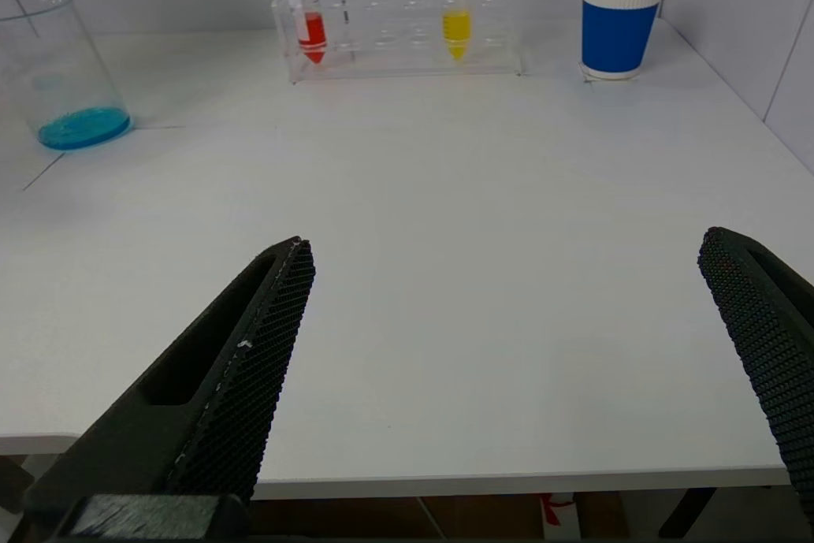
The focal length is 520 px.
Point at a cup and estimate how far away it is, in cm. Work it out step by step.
Pixel: (615, 59)
Opposite edges: (583, 28), (651, 29)
Size in pixels = sqrt((651 - 583)^2 + (29 - 28)^2) = 68 px
Actual size: about 6.1 cm
Depth = focal length * actual size / size in pixels = 520 * 6.1 / 68 = 46.6 cm
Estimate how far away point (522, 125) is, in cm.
43.4
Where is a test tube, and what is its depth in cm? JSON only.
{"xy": [461, 4], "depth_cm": 50.2}
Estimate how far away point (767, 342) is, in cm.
9.6
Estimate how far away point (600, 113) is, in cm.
44.8
